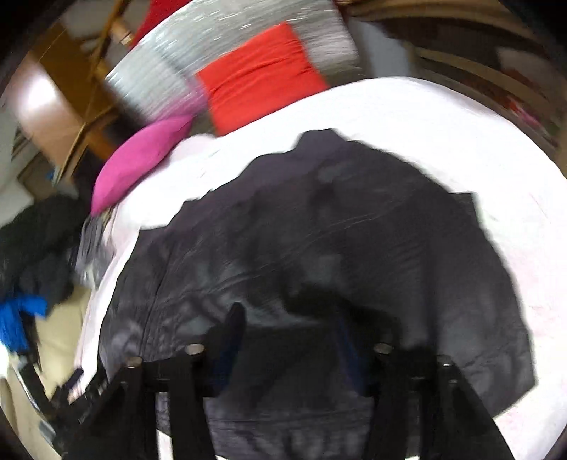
The depth gap between pixel (x=410, y=111) and the farther pixel (x=319, y=76) is 29.2 cm.
The camera's distance to pixel (x=121, y=203) is greater than its distance to pixel (x=296, y=354) by 48.4 cm.
Pixel (x=129, y=238) lies at roughly 58.3 cm from the camera.
The distance from the camera to pixel (x=205, y=152) is 53.6 cm.
Relative to the camera, pixel (x=293, y=107) sits at a depth of 47.2 cm.
A straight line from pixel (x=319, y=76) to pixel (x=410, y=111) would be 46.5 cm long.
